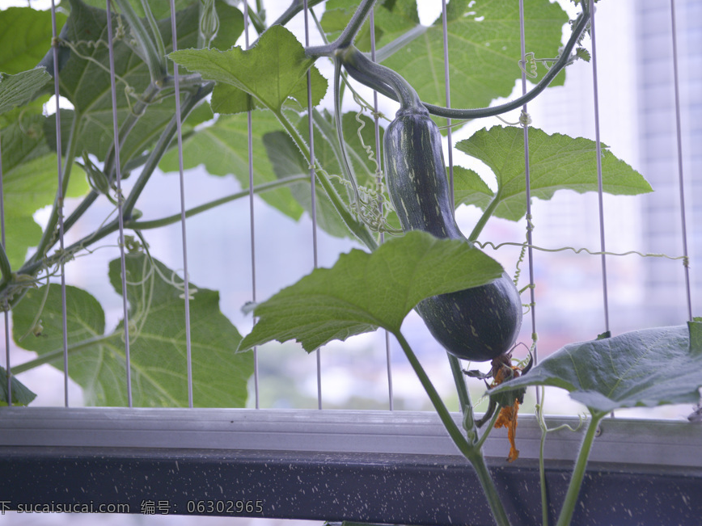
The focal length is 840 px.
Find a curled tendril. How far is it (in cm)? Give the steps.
Location: (577, 250)
Edges: (475, 243), (688, 260)
Apparent size = sqrt((688 - 475)^2 + (260 - 243)^2) = 214 px
Actual size ≈ 16.7 cm
Depth = focal length * actual size / apparent size = 840 * 16.7 / 214 = 65.6 cm
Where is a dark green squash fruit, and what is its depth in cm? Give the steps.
Location: (433, 213)
Edges: (398, 112), (491, 359)
Apparent size = sqrt((491 - 398)^2 + (359 - 112)^2) = 264 px
Actual size ≈ 19.3 cm
Depth = focal length * actual size / apparent size = 840 * 19.3 / 264 = 61.4 cm
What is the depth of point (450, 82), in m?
0.977
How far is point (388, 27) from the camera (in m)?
0.958
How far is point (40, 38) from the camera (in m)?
0.921
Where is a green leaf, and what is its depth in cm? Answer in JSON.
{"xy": [641, 367], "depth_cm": 59.3}
